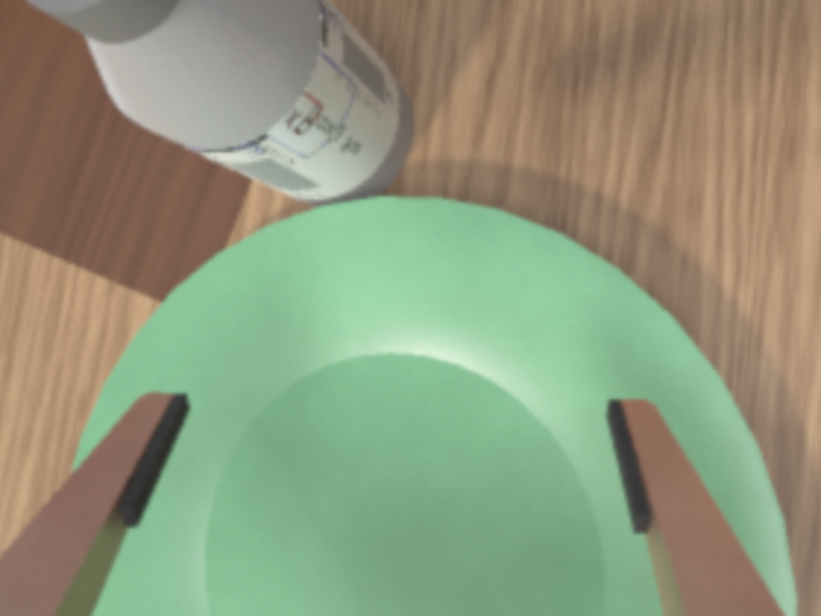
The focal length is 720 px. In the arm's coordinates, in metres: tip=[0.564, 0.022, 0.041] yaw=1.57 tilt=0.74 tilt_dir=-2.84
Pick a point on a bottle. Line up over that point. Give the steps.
Bottle: at (212, 36)
Going straight down, the gripper lands at: (485, 389)
Error right in the picture ≈ -0.037 m
Error up in the picture ≈ 0.072 m
Picture right, in the arm's axes = (cos(yaw), sin(yaw)) = (cos(1.57), sin(1.57)) = (0.001, 1.000)
Picture up, in the arm's axes = (-sin(yaw), cos(yaw)) = (-1.000, 0.001)
Move = error right × picture right + error up × picture up = -0.037 × (0.001, 1.000) + 0.072 × (-1.000, 0.001) = (-0.072, -0.037) m
Target = tip + move = (0.564, 0.022) + (-0.072, -0.037) = (0.492, -0.015) m
Distance to move = √((-0.072)² + (-0.037)²) = 0.081 m
Lined up before moving (within 0.02 m)? 0.081 ≥ 0.02, so no
